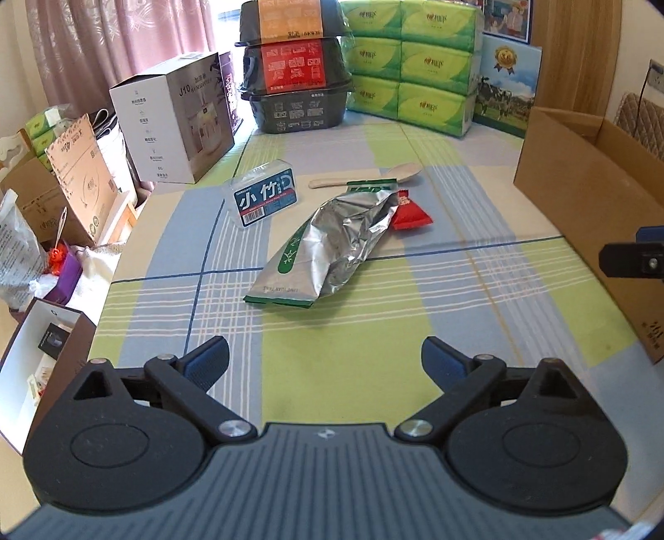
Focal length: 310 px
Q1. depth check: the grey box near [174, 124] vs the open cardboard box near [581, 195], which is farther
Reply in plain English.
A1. Of the grey box near [174, 124] and the open cardboard box near [581, 195], the one farther from the camera is the grey box.

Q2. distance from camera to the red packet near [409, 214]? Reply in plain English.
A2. From the lens, the red packet near [409, 214] is about 0.33 metres away.

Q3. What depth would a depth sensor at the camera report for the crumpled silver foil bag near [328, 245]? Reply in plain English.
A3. The camera depth at the crumpled silver foil bag near [328, 245] is 0.28 metres.

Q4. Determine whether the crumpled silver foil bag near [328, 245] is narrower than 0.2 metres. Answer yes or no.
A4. yes

